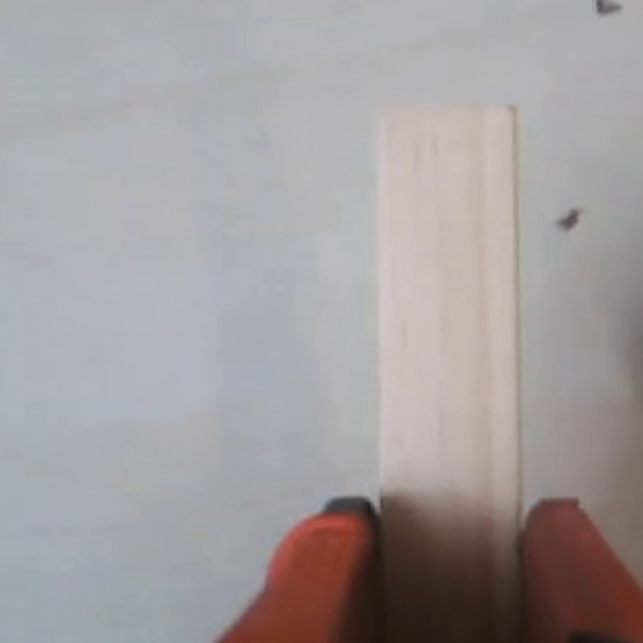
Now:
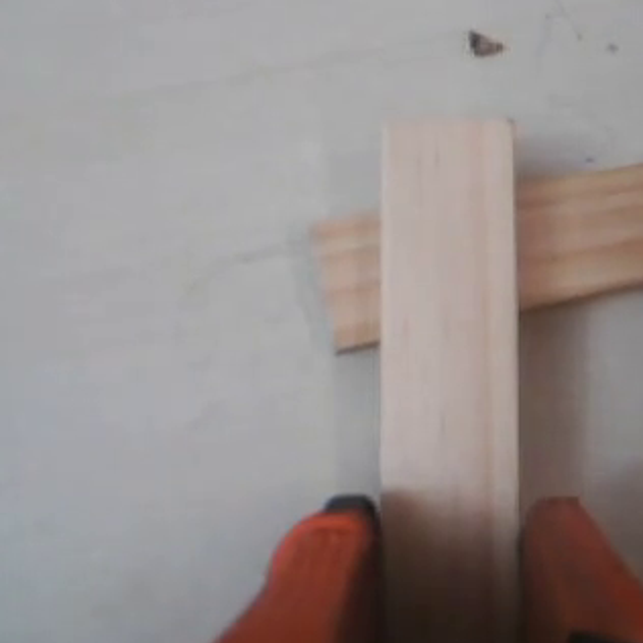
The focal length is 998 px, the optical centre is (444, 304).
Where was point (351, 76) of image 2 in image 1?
[507, 37]
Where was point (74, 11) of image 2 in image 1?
[318, 1]
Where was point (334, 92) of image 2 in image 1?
[497, 49]
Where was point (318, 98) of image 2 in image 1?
[486, 54]
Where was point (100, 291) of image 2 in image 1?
[353, 190]
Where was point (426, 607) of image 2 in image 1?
on the gripper
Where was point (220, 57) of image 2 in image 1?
[417, 29]
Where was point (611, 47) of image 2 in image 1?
out of view
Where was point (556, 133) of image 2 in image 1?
out of view
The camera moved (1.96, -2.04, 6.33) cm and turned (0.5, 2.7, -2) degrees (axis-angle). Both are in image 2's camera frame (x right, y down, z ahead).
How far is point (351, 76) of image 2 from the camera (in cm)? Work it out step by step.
Match in image 1: (507, 37)
Lens distortion: small
Without the rotation = (507, 37) rotated by (-0.5, -2.7, 2) degrees = (469, 48)
Parallax in x = 469 - 351 = 118 px
Pixels from centre = 469 - 444 = 25 px
Depth = (focal length × move right - pixels from centre × move ahead) / parallax = (998 × 1.96 - 25 × 6.33) / 118 = (1956.08 - 158.25) / 118 = 1797.83 / 118 = 15.2 cm
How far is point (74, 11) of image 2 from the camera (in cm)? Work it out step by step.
Match in image 1: (318, 1)
Lens distortion: small
Without the rotation = (318, 1) rotated by (-0.5, -2.7, 2) degrees = (281, 3)
Parallax in x = 281 - 74 = 207 px
Pixels from centre = 281 - 444 = -163 px
Depth = (focal length × move right - pixels from centre × move ahead) / parallax = (998 × 1.96 - (-163) × 6.33) / 207 = (1956.08 - (-1031.79)) / 207 = 2987.87 / 207 = 14.4 cm
